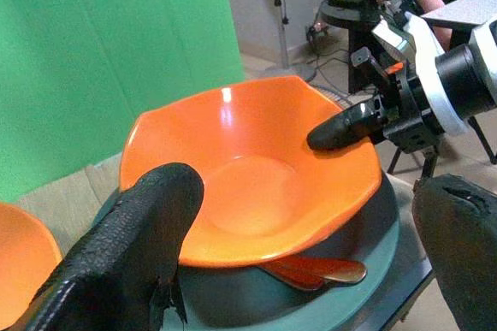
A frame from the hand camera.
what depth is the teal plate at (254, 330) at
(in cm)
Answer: 21.4 cm
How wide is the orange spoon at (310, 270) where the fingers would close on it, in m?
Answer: 0.020 m
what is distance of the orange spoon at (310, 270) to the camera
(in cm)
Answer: 22.9 cm
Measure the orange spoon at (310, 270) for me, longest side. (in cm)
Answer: 6.6 cm
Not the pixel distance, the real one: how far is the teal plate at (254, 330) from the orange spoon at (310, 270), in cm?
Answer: 5.0 cm
